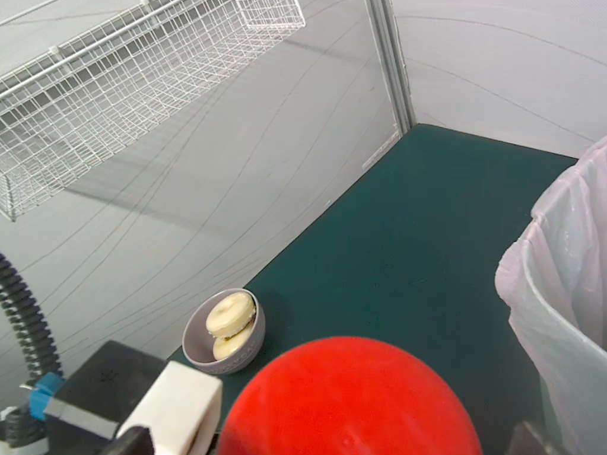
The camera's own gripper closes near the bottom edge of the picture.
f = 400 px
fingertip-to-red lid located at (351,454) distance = 0.8 cm
